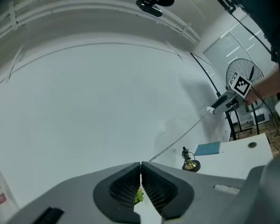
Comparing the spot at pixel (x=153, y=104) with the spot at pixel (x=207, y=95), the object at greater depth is the spot at pixel (x=207, y=95).
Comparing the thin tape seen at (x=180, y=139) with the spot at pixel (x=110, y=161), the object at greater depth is the thin tape seen at (x=180, y=139).
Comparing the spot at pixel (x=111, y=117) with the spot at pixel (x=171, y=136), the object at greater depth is the spot at pixel (x=171, y=136).
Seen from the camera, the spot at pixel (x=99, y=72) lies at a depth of 55.3 cm.
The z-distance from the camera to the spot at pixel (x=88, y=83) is 49.6 cm.
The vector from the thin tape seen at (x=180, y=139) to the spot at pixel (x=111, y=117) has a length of 56.3 cm.
